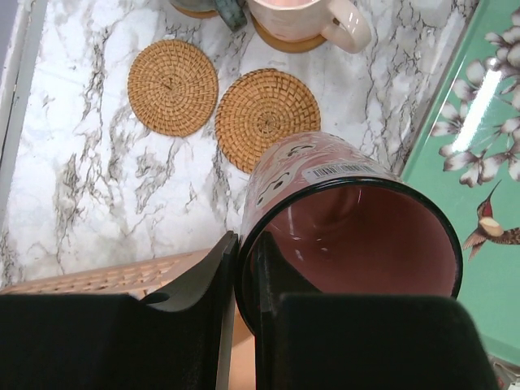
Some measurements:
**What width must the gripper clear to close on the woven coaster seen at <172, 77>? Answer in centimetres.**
About 9.9 cm.

